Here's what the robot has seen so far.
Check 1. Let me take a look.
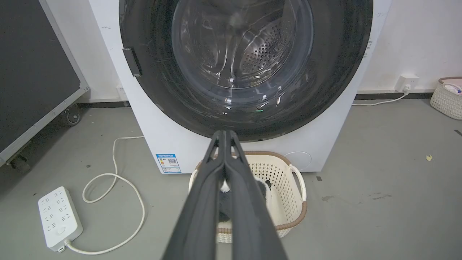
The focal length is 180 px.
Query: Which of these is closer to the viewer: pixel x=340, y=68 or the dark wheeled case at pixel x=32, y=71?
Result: Pixel x=340, y=68, by the look of it.
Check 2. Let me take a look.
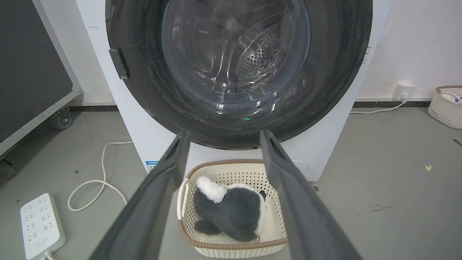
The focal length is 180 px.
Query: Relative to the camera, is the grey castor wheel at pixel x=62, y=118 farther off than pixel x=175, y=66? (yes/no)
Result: yes
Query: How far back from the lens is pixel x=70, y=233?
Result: 54.3 centimeters.
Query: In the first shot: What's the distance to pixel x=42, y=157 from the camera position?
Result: The camera is 85.0 centimeters from pixel x=42, y=157.
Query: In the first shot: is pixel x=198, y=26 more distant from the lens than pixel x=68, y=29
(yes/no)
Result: no
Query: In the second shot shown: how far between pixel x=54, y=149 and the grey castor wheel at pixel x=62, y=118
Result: It comes to 20.1 centimeters.
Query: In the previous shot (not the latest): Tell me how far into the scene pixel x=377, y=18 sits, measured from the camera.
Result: Roughly 33.6 centimeters from the viewpoint.
